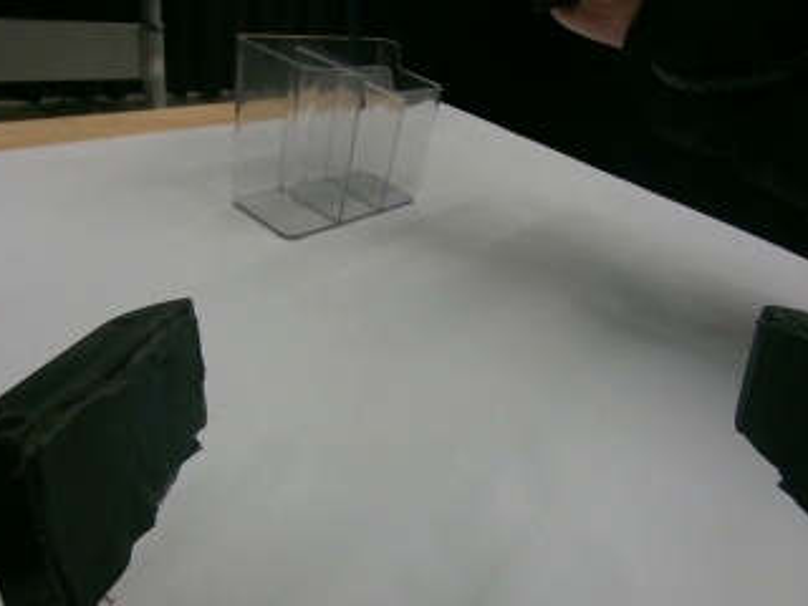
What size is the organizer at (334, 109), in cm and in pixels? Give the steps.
Physical span ≈ 13.1 cm
Opposite edges: (236, 134), (428, 142)
Apparent span = sqrt((428 - 236)^2 + (142 - 134)^2) = 192 px
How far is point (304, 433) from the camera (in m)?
0.22
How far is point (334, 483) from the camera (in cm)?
20.0
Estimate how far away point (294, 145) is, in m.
0.30
